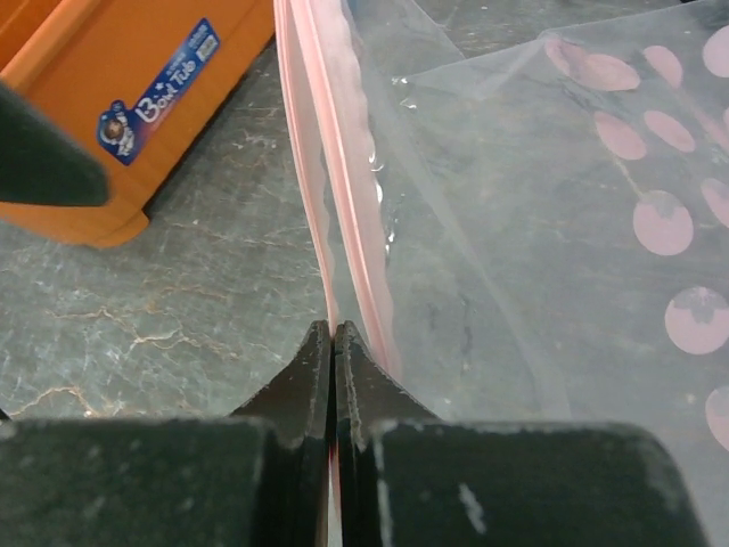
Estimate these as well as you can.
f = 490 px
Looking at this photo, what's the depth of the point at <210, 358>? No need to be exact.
The depth is 355 mm.
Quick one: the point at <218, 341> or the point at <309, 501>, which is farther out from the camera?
I think the point at <218, 341>.
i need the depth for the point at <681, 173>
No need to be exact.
I'd estimate 316 mm.
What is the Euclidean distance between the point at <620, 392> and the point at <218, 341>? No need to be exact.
approx 264 mm
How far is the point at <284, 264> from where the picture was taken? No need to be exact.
The depth is 366 mm.
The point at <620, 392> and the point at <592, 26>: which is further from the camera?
The point at <592, 26> sits farther back.
